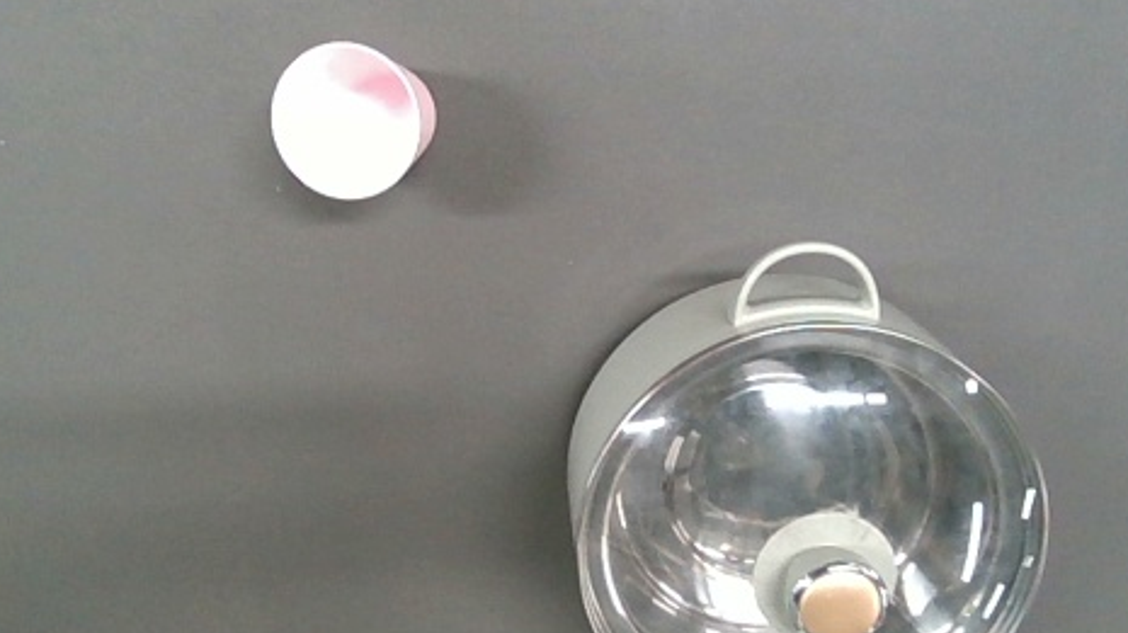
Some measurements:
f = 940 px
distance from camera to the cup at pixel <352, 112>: 47 cm.
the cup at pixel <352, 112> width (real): 8 cm.
